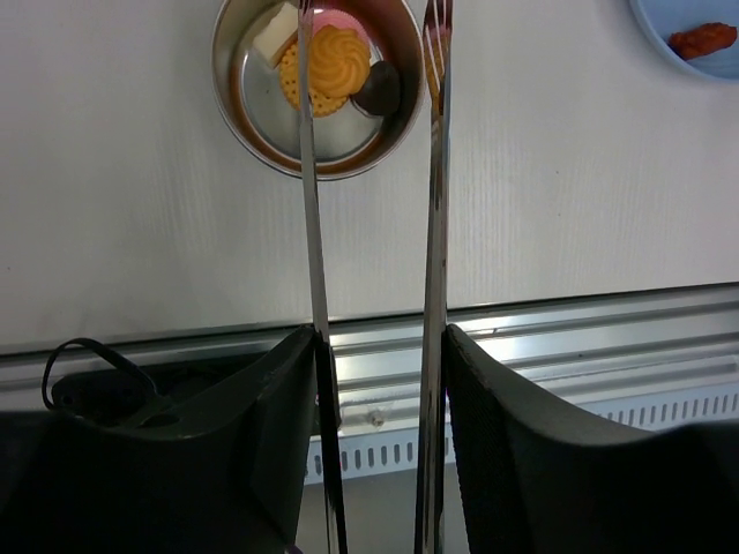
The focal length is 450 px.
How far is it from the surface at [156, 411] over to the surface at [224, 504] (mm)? 180 mm
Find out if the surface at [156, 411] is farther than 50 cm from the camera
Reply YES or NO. NO
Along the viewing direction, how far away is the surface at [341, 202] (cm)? 32.4 cm
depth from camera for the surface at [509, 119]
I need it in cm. 33.0 cm
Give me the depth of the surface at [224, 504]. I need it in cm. 6.5 cm
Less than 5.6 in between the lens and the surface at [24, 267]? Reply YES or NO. NO
